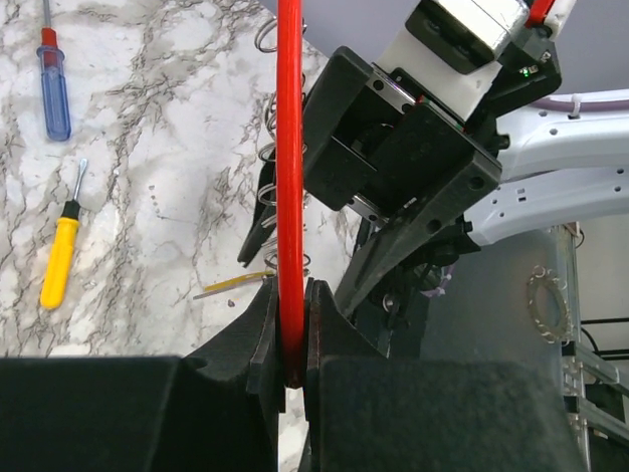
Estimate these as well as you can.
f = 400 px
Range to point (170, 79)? ~19.1 inches
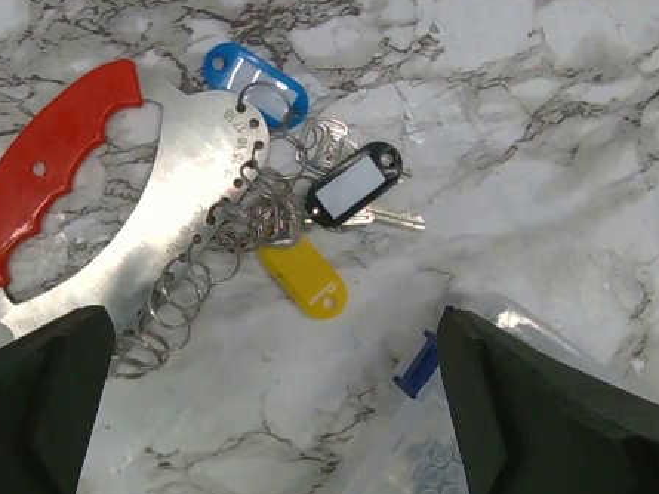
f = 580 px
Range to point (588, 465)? ~3.0 inches
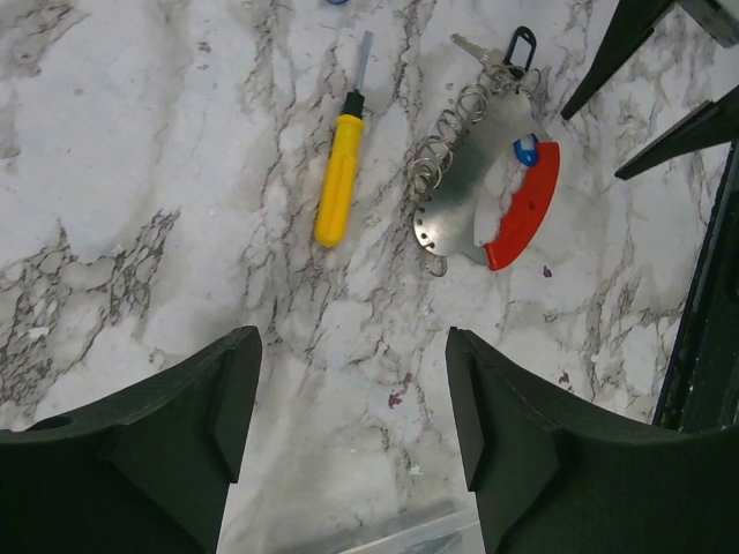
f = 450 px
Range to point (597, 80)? ~10.0 inches
